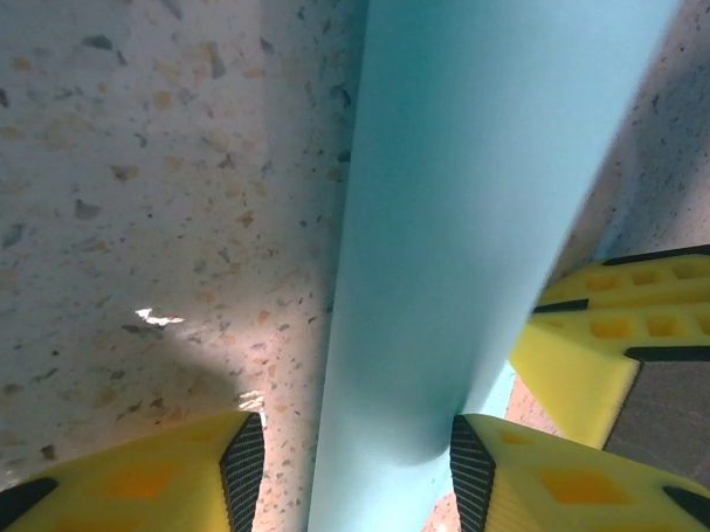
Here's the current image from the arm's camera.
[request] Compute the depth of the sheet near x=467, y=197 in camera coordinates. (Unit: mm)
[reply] approx. 73 millimeters
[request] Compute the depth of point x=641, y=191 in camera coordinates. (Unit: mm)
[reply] approx. 156 millimeters
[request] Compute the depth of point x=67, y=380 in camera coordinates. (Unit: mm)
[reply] approx. 71 millimeters
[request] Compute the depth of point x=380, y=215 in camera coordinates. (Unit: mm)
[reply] approx. 78 millimeters
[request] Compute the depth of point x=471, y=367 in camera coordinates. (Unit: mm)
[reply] approx. 97 millimeters
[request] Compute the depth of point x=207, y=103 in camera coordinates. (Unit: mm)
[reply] approx. 65 millimeters
